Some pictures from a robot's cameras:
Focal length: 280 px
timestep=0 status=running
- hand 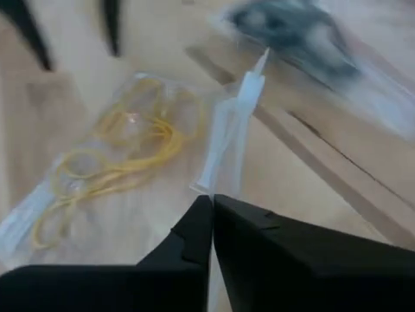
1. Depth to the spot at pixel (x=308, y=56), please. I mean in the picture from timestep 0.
Around 181 millimetres.
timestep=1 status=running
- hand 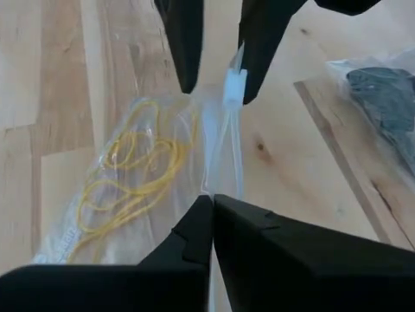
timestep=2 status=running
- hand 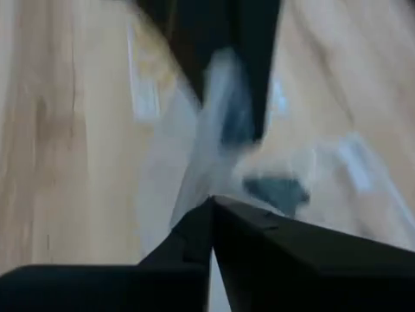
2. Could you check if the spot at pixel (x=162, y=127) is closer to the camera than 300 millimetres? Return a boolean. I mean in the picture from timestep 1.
true
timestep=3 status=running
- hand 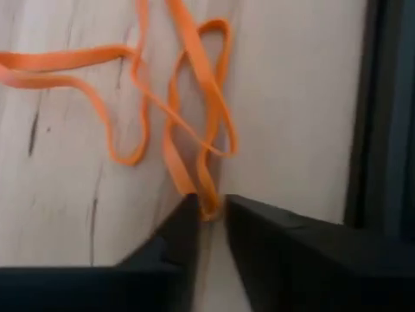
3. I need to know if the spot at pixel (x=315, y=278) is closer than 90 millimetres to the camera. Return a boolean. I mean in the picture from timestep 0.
true
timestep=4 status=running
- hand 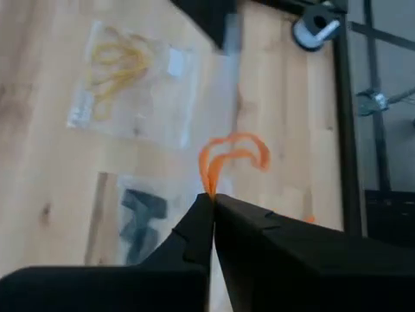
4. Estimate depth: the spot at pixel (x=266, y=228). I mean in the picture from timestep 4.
The camera is 67 millimetres from the spot at pixel (x=266, y=228).
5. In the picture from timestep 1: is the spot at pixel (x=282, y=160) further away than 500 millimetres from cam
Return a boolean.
false
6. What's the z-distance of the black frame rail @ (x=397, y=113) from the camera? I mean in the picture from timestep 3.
Maybe 102 millimetres.
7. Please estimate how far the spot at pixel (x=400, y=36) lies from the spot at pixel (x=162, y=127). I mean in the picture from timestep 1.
Close to 247 millimetres.
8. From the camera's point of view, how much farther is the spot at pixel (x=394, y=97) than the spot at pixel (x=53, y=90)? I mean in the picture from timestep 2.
82 millimetres behind.
